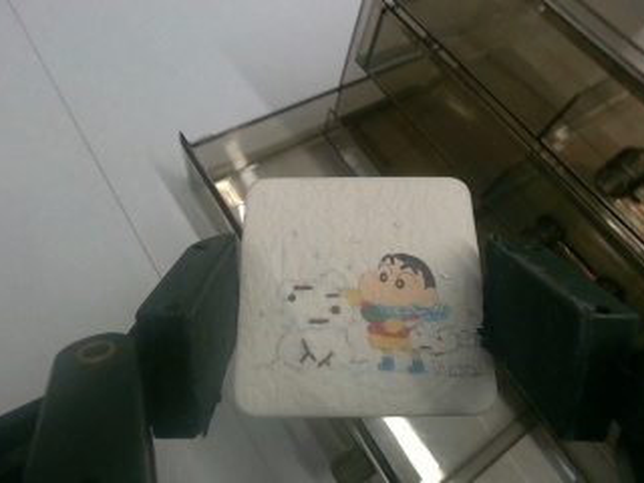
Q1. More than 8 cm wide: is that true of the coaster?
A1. No

